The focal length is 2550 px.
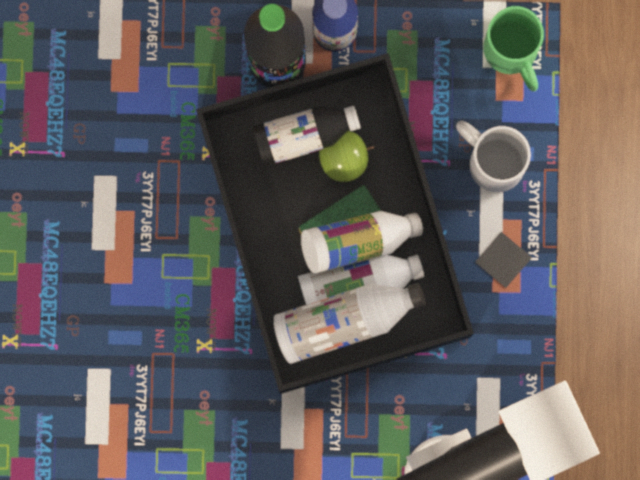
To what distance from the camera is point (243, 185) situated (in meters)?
3.355

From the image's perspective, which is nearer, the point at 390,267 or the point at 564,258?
the point at 390,267

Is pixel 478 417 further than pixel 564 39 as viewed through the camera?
No

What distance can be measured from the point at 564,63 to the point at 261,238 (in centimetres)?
99.3

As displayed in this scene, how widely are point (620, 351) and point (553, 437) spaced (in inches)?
51.44

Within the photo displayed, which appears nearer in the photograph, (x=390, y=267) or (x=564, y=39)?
(x=390, y=267)

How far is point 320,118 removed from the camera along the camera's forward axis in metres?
3.259

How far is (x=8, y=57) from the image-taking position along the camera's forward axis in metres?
3.378

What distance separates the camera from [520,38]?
3.373 meters

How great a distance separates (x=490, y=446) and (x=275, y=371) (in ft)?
1.482

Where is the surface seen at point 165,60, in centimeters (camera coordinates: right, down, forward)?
(-20.5, -23.8, 337.6)

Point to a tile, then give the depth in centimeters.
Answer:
(503, 259), 334.3 centimeters

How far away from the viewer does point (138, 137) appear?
3365mm

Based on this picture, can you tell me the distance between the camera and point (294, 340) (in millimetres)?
3220

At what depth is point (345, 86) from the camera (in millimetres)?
3368

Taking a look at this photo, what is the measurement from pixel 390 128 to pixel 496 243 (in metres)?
0.206

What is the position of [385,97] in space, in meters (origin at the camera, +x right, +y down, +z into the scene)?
(0.086, -0.188, 3.366)

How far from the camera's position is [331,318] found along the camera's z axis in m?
3.210
